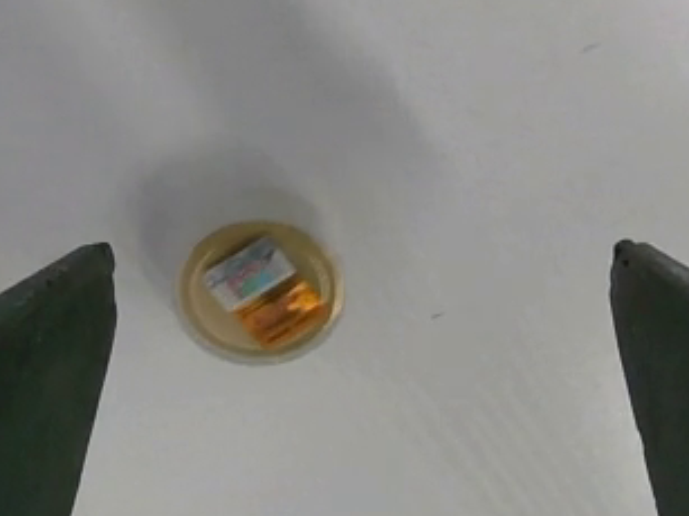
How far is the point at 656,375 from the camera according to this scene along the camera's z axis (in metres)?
0.127

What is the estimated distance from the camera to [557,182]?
0.203 metres

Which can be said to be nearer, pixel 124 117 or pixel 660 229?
pixel 124 117

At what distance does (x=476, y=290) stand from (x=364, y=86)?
0.197 ft

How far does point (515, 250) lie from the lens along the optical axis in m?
0.211

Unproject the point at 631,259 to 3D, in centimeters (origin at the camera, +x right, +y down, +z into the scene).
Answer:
(4.6, 0.0, 13.9)

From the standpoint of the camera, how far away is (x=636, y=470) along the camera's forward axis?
0.250 m

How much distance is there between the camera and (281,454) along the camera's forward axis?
23.9 cm

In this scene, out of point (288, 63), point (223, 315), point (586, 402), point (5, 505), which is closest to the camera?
point (5, 505)

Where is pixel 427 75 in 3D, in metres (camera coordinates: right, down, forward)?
(0.018, -0.040, 0.188)

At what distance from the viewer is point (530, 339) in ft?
0.738

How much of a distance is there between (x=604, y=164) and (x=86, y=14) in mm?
120

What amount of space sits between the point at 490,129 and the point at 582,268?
4.5cm

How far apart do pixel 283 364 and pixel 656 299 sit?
11.8 centimetres

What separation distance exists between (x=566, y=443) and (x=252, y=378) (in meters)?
0.088

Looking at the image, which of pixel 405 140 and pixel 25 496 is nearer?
pixel 25 496

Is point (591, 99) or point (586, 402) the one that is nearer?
point (591, 99)

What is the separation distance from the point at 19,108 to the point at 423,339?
0.109 meters

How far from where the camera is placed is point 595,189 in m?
0.204

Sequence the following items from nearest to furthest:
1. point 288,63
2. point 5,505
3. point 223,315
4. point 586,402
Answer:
point 5,505, point 288,63, point 223,315, point 586,402

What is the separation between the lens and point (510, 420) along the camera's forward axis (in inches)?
9.36

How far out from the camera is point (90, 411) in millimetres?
140

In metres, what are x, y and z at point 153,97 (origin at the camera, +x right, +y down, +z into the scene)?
(-0.041, -0.035, 0.187)
